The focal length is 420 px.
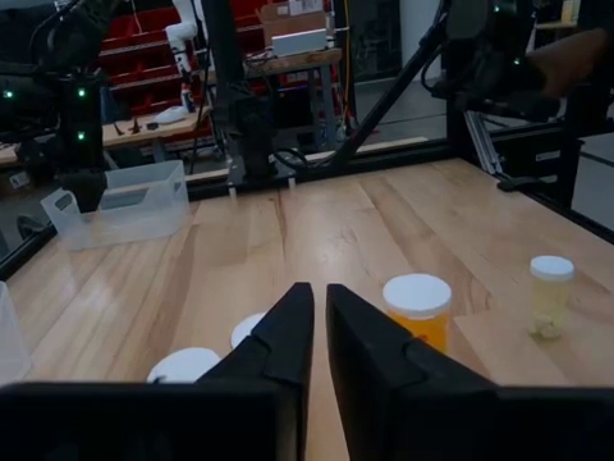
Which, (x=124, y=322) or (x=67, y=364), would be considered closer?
(x=67, y=364)

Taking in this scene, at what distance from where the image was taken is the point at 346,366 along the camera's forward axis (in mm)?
86

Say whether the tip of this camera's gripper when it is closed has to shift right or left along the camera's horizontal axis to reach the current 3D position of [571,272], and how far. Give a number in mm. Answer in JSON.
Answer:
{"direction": "right", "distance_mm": 183}

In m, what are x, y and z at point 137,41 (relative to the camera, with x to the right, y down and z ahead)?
(-1.382, -1.533, 3.299)

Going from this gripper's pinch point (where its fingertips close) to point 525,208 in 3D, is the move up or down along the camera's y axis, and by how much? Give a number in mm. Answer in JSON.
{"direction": "up", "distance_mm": 48}

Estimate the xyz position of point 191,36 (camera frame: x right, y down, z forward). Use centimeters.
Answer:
(-63.2, -105.2, 222.2)

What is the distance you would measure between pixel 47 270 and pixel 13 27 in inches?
174.06

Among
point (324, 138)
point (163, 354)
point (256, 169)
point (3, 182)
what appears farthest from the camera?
point (3, 182)

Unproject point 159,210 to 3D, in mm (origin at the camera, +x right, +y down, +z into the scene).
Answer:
(-218, -29, 600)

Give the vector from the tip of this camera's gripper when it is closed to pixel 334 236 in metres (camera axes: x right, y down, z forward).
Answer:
(0.029, -0.013, 0.426)

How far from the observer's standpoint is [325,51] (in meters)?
2.28

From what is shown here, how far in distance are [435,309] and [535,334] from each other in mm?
114

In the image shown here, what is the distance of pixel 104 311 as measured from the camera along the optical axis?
0.44m

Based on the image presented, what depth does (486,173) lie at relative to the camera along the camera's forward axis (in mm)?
671

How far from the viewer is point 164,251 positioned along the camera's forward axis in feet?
1.84

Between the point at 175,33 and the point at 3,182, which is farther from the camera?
the point at 3,182

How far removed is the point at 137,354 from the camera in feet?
1.20

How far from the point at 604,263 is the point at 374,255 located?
22.1cm

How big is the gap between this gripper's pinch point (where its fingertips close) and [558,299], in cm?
27.1

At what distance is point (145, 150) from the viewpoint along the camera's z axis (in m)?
2.50

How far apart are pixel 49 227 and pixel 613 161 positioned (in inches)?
122.65

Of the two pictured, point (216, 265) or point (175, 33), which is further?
point (175, 33)

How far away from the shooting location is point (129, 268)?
528 mm

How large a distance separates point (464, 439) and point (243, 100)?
69.0 cm

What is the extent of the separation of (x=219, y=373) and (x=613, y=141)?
12.270 feet

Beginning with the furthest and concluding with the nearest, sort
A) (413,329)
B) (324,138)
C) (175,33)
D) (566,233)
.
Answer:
(324,138) → (175,33) → (566,233) → (413,329)

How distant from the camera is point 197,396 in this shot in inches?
1.36
